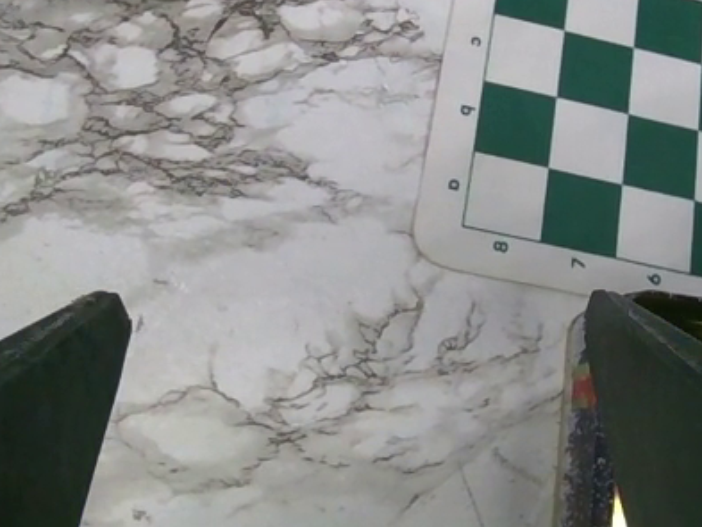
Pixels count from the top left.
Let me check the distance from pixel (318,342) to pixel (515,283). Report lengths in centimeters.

9

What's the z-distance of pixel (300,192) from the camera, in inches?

14

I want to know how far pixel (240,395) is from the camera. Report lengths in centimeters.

33

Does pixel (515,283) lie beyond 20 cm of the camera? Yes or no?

Yes.

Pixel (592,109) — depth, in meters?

0.37

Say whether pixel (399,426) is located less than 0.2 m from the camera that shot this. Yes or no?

No.

